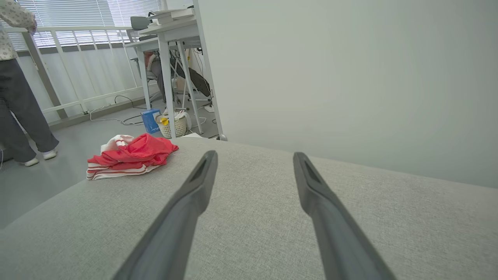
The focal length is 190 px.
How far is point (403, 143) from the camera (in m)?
0.461
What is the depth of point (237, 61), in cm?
65.0
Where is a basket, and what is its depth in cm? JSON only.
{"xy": [180, 123], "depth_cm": 145.9}
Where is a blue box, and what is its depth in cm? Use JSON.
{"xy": [149, 114], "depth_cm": 157.6}
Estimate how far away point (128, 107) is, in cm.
257.7
